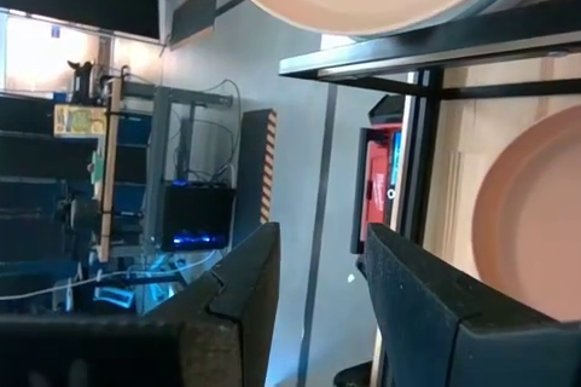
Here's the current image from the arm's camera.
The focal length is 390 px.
Seen from the wrist camera, the terracotta plate at (575, 217) is offset from the fingertips by 7.4 in right.
In the gripper's forward direction, the gap from the tips to the terracotta plate at (575, 217) measures 5.9 in.
